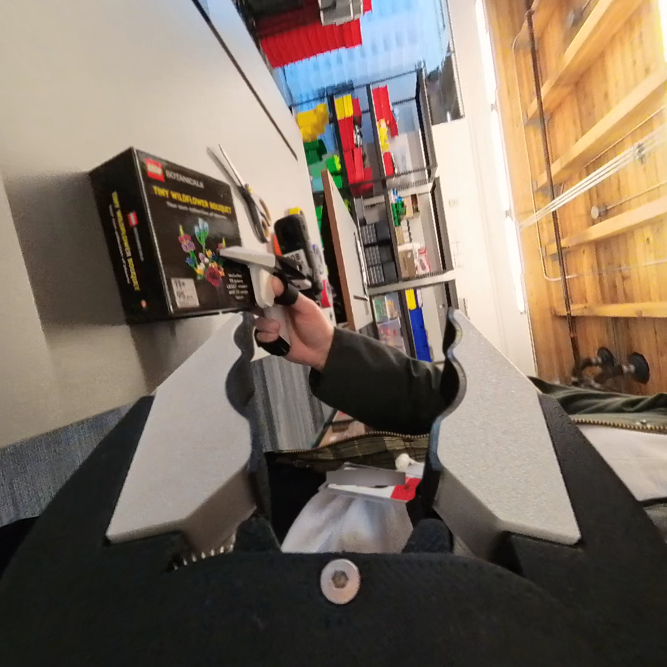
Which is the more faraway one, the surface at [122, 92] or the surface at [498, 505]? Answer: surface at [122, 92]
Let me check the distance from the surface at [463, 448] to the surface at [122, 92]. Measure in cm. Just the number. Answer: 47.3
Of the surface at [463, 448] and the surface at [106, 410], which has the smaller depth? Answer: surface at [463, 448]
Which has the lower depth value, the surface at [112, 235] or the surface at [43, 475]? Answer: surface at [112, 235]
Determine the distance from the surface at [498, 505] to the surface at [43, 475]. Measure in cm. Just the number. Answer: 124.0
